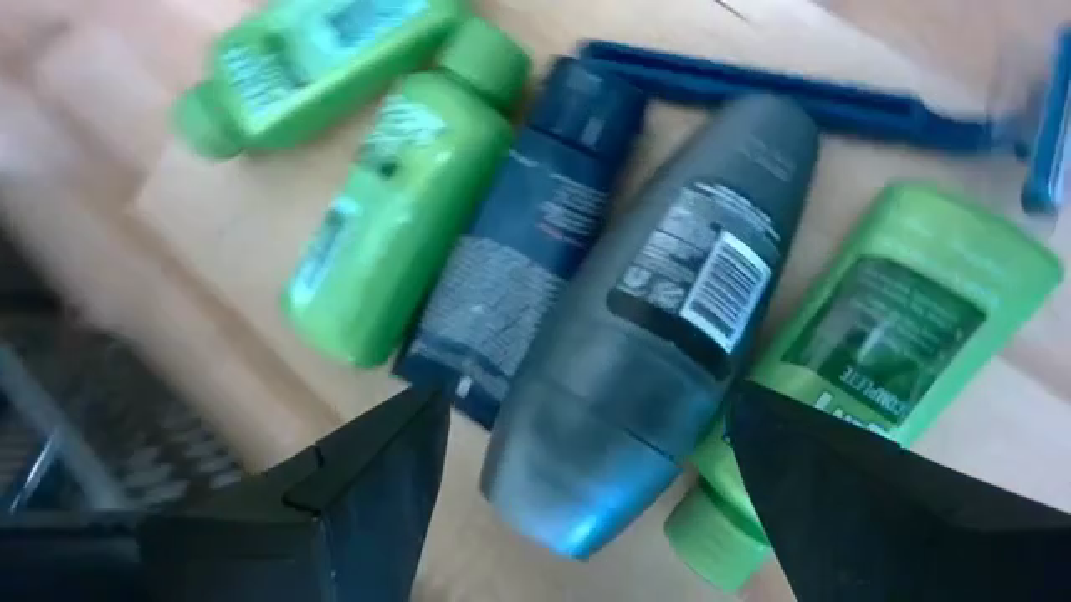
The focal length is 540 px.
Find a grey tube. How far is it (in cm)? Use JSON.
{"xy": [670, 318], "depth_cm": 11.1}
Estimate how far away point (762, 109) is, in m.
0.125
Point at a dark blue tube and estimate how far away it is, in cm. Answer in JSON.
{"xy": [536, 218], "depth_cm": 13.9}
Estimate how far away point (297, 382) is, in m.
0.180
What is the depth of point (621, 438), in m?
0.109
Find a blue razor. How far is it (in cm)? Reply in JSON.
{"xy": [824, 107], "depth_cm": 13.3}
